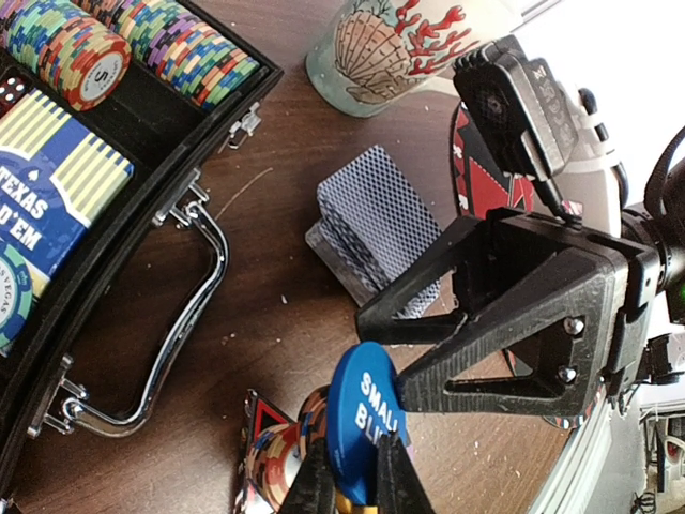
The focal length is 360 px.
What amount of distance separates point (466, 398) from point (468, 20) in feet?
0.620

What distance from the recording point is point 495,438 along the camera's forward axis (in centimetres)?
26.6

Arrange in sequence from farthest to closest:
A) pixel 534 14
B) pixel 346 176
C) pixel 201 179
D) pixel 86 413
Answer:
1. pixel 534 14
2. pixel 346 176
3. pixel 201 179
4. pixel 86 413

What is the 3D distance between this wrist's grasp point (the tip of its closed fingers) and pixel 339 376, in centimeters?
2.7

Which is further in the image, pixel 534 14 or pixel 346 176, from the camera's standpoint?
pixel 534 14

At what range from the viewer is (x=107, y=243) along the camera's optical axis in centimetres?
10.5

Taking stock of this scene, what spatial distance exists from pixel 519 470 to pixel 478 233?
259mm

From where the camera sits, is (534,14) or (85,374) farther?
(534,14)

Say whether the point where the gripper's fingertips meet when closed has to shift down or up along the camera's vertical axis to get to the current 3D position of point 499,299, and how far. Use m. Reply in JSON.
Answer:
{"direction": "up", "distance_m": 0.042}

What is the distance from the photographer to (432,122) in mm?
327

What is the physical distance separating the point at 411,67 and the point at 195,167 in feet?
0.484

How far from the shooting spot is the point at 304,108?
0.230 metres

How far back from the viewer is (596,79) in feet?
1.950

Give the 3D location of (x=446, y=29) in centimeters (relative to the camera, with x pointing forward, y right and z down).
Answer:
(16.9, 5.3, -13.4)

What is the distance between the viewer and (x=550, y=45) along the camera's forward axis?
2.123 feet

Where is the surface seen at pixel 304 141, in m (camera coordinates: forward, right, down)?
(0.222, -0.031, -0.081)

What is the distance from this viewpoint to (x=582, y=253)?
0.107 m

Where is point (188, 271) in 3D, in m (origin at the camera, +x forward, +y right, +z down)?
(0.159, -0.078, 0.002)

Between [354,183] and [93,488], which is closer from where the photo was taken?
[93,488]

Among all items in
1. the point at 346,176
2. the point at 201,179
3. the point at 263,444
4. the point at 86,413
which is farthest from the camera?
the point at 346,176

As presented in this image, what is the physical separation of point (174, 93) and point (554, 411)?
22.0 cm

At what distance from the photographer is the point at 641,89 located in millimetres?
524

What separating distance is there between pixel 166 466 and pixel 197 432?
0.073 feet

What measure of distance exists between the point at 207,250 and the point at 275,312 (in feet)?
0.154

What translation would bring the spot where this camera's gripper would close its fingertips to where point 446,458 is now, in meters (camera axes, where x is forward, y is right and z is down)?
(0.134, 0.066, 0.084)

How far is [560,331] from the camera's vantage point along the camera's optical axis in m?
0.110

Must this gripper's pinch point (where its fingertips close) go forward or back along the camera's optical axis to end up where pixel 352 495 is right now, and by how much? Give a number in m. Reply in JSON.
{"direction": "back", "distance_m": 0.023}
